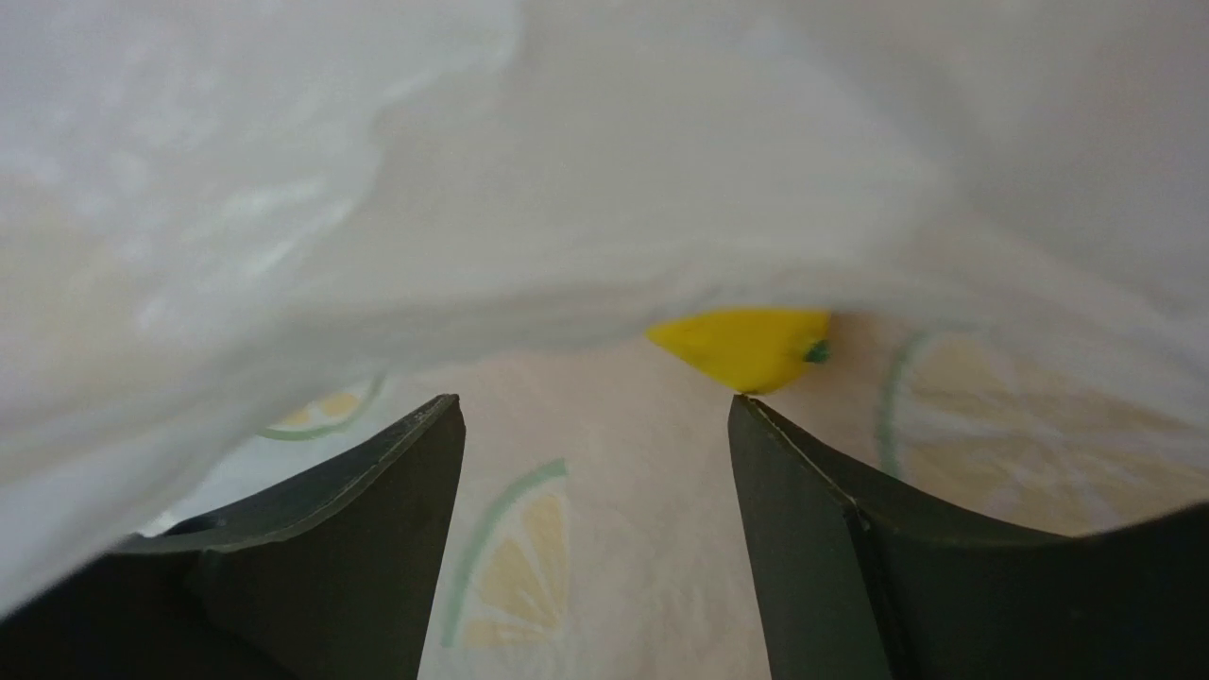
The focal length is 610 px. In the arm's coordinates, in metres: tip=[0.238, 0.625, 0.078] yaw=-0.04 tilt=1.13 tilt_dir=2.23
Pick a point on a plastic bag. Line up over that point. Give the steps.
Plastic bag: pixel (984, 182)
Spot straight below the gripper: (745, 381)
Offset right in the picture ≈ 0.063 m
Offset up in the picture ≈ 0.051 m
Picture right, in the arm's axes = (cos(yaw), sin(yaw)) = (cos(-0.04), sin(-0.04)) = (0.999, -0.040)
Picture up, in the arm's axes = (-sin(yaw), cos(yaw)) = (0.040, 0.999)
Move = offset right * picture right + offset up * picture up = 0.063 * (0.999, -0.040) + 0.051 * (0.040, 0.999) = (0.065, 0.048) m
Target = tip + move = (0.238, 0.625) + (0.065, 0.048) = (0.303, 0.673) m
Distance to move = sqrt(0.065^2 + 0.048^2) = 0.081 m
Lined up already (within 0.02 m)? 0.081 >= 0.02, so no
